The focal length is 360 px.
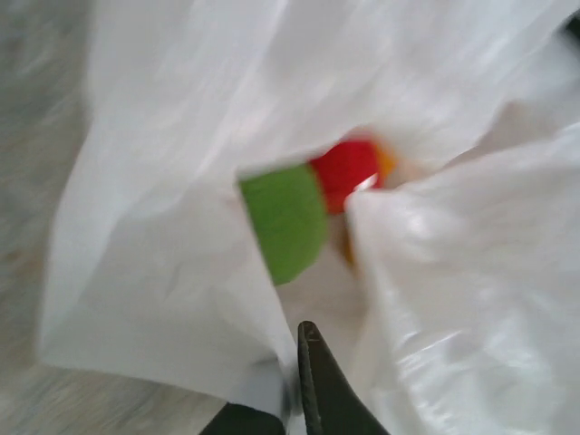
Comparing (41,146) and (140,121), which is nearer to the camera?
(140,121)

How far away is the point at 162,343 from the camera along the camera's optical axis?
12.2cm

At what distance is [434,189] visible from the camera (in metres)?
0.184

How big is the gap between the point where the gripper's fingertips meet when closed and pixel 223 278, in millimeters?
42

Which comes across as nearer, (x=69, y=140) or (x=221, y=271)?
(x=221, y=271)

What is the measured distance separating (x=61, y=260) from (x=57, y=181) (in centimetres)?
3.6

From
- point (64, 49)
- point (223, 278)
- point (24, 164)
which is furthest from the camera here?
point (64, 49)

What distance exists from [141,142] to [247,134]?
4.1 cm

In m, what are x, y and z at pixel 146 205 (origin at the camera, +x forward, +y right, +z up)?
(0.131, -0.053, 0.005)

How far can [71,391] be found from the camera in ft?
0.475

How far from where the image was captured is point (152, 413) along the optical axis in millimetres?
166

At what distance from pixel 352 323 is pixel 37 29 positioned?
0.651ft

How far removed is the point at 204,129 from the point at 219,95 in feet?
0.051

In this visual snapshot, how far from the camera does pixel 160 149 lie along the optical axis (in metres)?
0.133

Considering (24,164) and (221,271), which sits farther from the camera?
(24,164)

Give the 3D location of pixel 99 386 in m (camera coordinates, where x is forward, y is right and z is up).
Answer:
(0.152, -0.082, -0.073)

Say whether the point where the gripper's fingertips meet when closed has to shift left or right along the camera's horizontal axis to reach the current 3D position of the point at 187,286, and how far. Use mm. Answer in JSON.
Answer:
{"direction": "left", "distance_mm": 37}

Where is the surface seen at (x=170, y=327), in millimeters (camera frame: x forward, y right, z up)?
(121, -41, -37)

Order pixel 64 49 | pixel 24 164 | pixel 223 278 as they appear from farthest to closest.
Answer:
pixel 64 49
pixel 24 164
pixel 223 278

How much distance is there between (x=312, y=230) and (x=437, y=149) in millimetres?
95

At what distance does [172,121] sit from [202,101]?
14mm

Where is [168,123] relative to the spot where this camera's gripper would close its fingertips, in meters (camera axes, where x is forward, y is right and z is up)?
(0.038, -0.047, 0.069)

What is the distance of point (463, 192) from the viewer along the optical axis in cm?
18.9

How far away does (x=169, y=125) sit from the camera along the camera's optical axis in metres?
0.134

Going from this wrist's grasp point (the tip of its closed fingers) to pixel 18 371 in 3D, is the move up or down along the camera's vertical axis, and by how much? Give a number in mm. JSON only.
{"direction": "down", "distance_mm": 25}

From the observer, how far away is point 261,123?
5.85 inches

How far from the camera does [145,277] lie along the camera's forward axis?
4.83 inches
